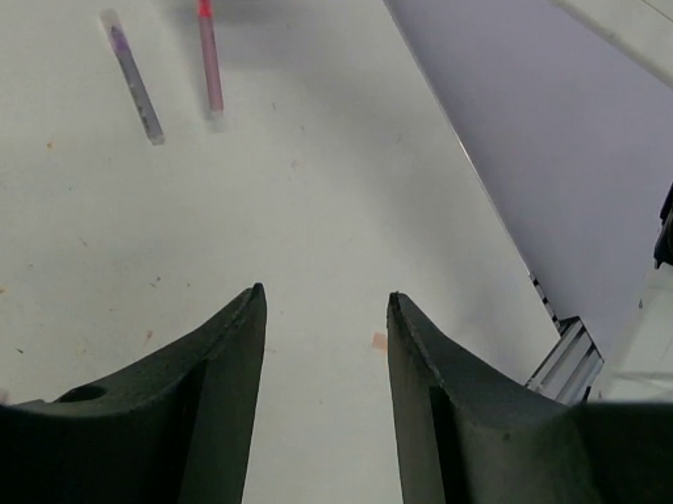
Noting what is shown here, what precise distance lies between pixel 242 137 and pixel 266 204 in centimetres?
6.7

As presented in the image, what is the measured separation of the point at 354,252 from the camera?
51.5 centimetres

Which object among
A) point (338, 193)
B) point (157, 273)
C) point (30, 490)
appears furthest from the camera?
point (338, 193)

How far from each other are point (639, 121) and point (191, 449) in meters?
0.687

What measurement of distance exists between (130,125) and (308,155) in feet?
0.577

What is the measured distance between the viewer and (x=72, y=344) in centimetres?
33.1

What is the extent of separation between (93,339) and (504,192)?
59.9 cm

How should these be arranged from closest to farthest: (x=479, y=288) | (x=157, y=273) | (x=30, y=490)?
(x=30, y=490), (x=157, y=273), (x=479, y=288)

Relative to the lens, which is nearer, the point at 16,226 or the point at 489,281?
the point at 16,226

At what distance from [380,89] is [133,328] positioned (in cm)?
42.7

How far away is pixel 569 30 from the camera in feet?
2.062

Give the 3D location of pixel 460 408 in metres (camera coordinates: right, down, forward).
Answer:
(0.017, 0.021, 0.068)

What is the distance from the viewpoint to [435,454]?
70 millimetres

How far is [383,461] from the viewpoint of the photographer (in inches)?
17.82

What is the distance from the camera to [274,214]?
1.534 feet

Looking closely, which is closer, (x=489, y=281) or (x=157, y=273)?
(x=157, y=273)

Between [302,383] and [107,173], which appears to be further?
[302,383]

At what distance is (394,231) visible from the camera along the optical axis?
1.850 ft

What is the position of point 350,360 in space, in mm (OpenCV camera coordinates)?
(13, 98, 466)

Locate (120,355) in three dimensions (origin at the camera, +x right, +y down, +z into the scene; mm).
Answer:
(-144, 69, 347)

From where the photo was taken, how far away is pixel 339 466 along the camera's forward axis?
42.3 centimetres

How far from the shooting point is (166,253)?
15.39 inches

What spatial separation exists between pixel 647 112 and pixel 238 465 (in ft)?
2.180
